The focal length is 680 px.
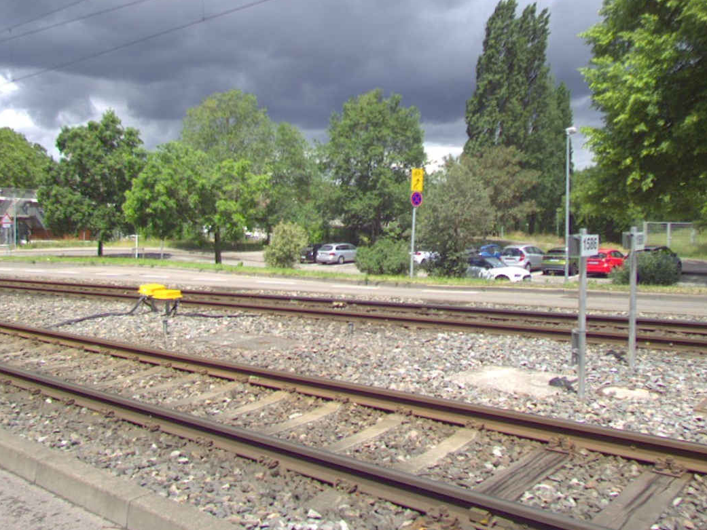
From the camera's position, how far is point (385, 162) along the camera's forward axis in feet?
182

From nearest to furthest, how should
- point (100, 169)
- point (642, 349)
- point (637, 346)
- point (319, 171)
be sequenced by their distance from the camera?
point (637, 346) < point (642, 349) < point (100, 169) < point (319, 171)

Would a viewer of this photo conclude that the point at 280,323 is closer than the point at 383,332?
No

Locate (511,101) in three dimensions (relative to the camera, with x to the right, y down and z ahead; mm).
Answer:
(13851, -14090, 59781)

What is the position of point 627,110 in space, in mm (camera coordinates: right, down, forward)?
(6035, -3324, 15105)

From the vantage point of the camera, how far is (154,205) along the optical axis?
37.1m

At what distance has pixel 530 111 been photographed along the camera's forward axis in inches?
2557

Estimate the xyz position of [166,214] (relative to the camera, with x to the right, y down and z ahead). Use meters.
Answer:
(-10.32, -2.75, 36.91)

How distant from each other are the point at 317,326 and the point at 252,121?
189 feet

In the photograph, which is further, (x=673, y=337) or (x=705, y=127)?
(x=705, y=127)

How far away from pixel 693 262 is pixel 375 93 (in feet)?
84.0

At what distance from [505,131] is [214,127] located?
87.7 ft

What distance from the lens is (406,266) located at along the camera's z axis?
1240 inches

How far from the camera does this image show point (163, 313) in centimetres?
1159

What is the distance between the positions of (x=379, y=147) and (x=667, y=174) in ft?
119

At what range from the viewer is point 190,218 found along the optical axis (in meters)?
42.2

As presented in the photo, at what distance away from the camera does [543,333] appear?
8.78 metres

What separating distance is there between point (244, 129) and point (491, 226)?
4094 centimetres

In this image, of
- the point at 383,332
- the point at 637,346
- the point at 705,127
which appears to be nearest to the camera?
the point at 637,346

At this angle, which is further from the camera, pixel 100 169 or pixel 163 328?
pixel 100 169

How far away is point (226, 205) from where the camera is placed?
1553 inches

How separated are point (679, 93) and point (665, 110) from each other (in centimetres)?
81

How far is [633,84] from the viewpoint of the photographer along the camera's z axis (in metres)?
14.5
